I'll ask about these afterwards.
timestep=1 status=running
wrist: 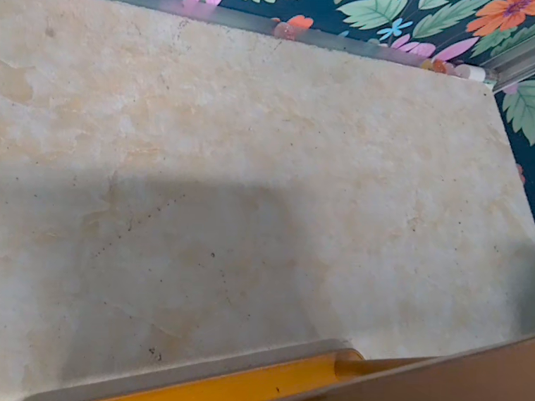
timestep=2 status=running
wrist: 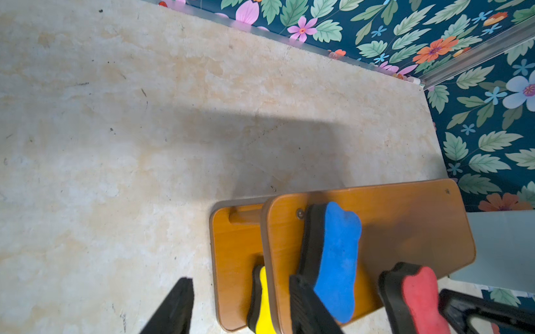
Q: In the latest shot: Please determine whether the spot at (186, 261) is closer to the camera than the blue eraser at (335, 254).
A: No
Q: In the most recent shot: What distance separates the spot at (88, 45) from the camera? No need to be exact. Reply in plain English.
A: I'd estimate 10 in.
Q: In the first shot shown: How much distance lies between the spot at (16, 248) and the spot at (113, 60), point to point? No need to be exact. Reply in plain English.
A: It comes to 7 in.
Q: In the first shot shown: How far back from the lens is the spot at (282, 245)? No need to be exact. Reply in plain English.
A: It's about 17 in away.
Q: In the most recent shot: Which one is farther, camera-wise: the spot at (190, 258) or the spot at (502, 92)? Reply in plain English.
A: My answer is the spot at (502, 92).
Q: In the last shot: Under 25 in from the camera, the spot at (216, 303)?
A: Yes
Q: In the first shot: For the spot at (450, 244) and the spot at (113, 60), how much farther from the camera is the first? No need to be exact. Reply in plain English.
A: Around 9 in, I think.
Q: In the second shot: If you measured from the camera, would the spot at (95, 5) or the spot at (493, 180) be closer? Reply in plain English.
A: The spot at (95, 5) is the nearer one.
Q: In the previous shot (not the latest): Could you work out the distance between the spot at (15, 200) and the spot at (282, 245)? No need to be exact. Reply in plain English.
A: Roughly 9 in in a straight line.
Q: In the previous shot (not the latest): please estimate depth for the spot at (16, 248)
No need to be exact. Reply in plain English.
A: It's 10 in away.
